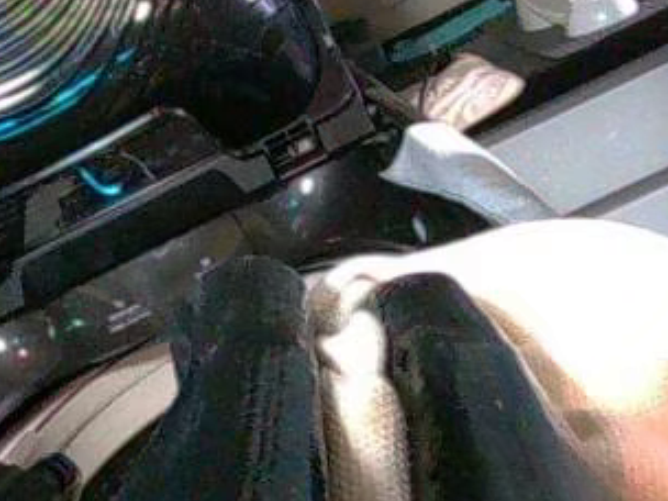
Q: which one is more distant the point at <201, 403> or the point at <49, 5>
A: The point at <49, 5> is further.
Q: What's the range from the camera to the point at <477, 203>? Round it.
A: That's 58 centimeters.
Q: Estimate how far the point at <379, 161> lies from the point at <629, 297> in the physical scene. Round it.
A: Looks like 72 centimeters.
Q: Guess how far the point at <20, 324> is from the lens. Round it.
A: I'd estimate 87 centimeters.
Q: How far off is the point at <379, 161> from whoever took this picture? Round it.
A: About 83 centimeters from the camera.
